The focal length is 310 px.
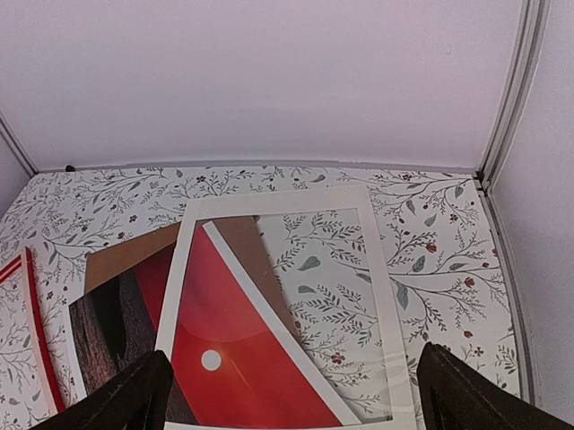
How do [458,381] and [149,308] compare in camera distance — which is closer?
[458,381]

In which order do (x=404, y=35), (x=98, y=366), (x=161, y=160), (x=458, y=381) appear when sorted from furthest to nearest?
1. (x=161, y=160)
2. (x=404, y=35)
3. (x=98, y=366)
4. (x=458, y=381)

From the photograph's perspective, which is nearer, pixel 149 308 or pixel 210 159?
pixel 149 308

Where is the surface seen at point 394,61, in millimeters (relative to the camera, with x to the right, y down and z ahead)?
(156, -226, 397)

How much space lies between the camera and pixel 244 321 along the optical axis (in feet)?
1.169

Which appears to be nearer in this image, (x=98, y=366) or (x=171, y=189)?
(x=98, y=366)

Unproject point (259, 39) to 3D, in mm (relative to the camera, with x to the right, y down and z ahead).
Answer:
(-44, -259, 405)

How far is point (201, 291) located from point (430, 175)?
1.356 feet

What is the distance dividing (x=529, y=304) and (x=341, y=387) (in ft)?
0.883

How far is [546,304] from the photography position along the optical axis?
0.271 metres

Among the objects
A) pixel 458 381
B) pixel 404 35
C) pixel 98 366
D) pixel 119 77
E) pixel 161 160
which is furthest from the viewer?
pixel 161 160

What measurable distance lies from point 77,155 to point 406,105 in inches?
29.66

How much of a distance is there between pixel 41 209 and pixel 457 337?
2.792 feet

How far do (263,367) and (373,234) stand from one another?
0.235 m

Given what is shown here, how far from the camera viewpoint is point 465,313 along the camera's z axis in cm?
32.4

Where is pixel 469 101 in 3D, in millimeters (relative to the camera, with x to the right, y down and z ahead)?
(295, -183, 417)

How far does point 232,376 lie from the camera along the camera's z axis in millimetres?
310

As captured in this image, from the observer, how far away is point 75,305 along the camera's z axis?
0.390 meters

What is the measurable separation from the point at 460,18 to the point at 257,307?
1.590 ft

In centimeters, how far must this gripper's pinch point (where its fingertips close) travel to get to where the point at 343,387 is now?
24.9

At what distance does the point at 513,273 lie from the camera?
0.347 m

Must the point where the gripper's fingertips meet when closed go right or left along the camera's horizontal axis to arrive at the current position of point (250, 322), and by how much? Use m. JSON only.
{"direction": "left", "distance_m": 0.048}

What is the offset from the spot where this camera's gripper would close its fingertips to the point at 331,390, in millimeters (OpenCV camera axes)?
(44, 138, 196)

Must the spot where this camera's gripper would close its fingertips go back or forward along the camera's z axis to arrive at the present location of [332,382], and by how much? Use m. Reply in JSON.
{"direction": "forward", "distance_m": 0.205}

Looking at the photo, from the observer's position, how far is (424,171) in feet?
1.638

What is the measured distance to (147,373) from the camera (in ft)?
0.264

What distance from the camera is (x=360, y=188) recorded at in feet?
1.599
